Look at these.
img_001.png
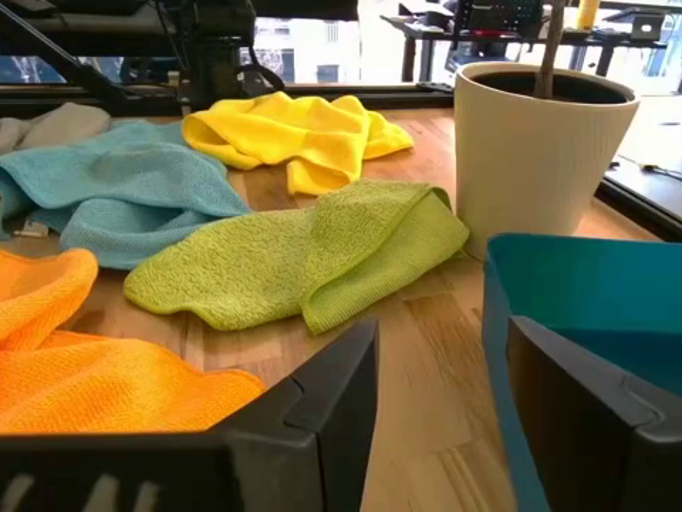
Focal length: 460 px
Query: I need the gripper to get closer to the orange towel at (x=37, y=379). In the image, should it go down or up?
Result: down
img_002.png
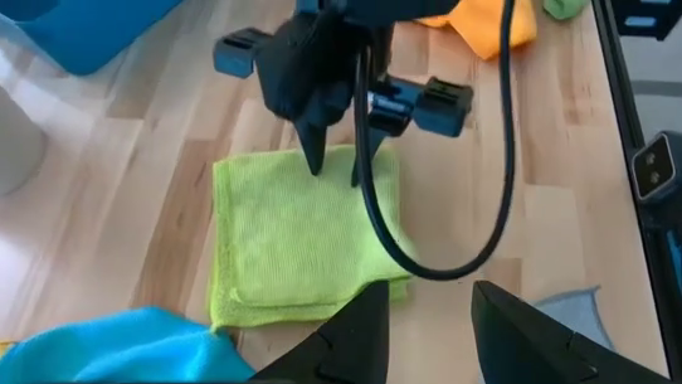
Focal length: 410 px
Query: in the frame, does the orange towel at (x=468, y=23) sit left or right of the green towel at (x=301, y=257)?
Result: right
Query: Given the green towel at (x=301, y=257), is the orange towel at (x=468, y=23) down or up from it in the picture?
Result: up
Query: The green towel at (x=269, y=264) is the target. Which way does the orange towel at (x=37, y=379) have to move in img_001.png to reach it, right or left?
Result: right
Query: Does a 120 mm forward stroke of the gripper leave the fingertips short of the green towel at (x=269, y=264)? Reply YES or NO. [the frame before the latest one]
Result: YES.
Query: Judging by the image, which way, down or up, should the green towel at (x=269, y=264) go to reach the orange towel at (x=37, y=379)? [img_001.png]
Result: down
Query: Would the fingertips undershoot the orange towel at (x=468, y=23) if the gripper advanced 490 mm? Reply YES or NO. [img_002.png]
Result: NO.
